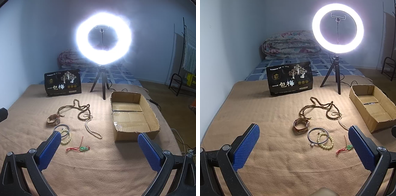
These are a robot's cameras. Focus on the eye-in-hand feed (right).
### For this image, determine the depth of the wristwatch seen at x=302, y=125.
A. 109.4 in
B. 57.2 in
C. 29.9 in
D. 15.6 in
D.

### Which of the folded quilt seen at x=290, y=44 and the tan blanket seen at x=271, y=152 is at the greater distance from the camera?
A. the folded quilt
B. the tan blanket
A.

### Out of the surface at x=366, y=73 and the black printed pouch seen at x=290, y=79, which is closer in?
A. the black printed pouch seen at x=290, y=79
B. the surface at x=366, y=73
A.

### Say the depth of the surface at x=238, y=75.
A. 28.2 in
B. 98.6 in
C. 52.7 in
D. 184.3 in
A.

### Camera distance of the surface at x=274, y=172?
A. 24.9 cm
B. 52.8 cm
A.

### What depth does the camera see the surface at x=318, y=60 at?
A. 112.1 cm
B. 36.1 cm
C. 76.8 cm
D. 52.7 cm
A.

